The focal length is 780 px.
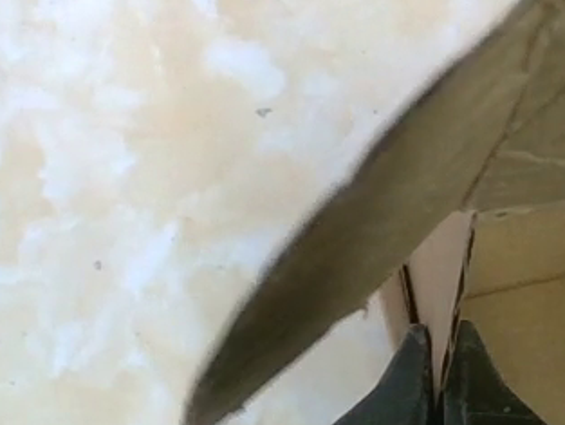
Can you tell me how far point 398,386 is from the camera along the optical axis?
109 mm

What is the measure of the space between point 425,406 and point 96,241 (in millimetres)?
152

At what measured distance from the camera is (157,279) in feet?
0.754

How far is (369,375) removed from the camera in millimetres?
216

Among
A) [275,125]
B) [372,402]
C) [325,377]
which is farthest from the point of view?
[275,125]

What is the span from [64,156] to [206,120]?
4.2cm

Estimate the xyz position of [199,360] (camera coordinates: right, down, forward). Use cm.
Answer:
(-2.2, 4.1, 22.3)

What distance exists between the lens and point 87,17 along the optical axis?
0.829 feet

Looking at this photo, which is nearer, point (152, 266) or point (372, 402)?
point (372, 402)

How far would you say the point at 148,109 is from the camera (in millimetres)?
243

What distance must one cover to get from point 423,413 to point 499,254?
0.117 m

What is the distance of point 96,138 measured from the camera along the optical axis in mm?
242

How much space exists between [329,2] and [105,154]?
8.1 centimetres

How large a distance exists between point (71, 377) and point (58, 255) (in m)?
0.034

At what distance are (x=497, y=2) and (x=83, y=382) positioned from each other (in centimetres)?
16.4

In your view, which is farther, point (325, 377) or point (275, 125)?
point (275, 125)

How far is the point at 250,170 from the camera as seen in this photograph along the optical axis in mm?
235

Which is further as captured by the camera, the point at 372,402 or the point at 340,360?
the point at 340,360

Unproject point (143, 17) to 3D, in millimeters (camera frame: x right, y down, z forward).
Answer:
(-40, -59, 251)

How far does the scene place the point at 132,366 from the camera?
0.737 feet

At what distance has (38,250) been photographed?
0.774 feet

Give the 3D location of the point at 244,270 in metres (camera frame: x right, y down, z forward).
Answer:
(-0.010, 0.016, 0.227)

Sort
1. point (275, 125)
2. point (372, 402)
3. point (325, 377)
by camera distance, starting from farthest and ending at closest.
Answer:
1. point (275, 125)
2. point (325, 377)
3. point (372, 402)
